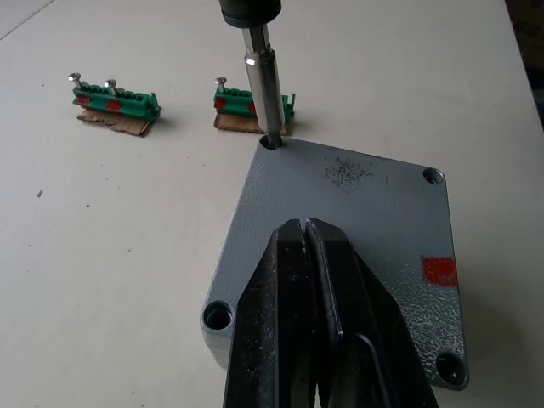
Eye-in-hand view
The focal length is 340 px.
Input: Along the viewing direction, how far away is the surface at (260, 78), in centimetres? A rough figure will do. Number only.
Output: 10
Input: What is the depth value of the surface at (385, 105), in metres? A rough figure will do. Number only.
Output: 0.23
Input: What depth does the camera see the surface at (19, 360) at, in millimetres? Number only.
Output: 129
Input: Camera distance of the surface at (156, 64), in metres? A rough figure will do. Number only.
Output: 0.24
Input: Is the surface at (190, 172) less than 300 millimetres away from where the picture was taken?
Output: Yes.
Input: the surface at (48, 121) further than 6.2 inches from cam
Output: Yes.
